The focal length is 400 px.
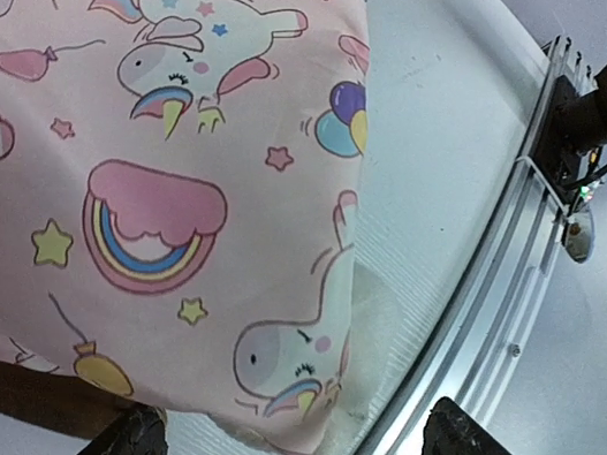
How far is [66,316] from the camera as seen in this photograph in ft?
0.236

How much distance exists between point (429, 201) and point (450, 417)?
23.9cm

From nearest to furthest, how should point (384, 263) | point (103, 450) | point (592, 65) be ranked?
1. point (103, 450)
2. point (384, 263)
3. point (592, 65)

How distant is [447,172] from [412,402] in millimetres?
188

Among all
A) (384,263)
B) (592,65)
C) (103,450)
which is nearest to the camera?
(103,450)

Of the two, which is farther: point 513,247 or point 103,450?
point 513,247

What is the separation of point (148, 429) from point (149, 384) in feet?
0.071

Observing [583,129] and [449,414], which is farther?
[583,129]

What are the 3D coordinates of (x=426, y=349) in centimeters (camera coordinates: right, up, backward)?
(9.1, -9.1, -27.4)

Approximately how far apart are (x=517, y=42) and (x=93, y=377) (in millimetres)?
554

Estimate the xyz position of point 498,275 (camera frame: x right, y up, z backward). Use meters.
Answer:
(0.165, -0.041, -0.305)

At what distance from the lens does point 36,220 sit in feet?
0.236

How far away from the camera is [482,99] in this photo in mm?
360

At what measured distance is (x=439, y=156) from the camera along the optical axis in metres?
0.318

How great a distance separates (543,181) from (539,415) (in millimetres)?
233

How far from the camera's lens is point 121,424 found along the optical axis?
0.248 feet

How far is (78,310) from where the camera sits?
2.85 inches

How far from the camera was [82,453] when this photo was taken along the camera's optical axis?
63 millimetres

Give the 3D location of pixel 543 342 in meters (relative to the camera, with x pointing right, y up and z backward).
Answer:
(0.227, -0.110, -0.315)

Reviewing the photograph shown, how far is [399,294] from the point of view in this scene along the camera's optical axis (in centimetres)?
27.5

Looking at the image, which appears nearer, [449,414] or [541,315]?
[449,414]

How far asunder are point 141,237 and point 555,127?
44.7 centimetres

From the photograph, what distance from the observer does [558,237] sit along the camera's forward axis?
0.352 metres
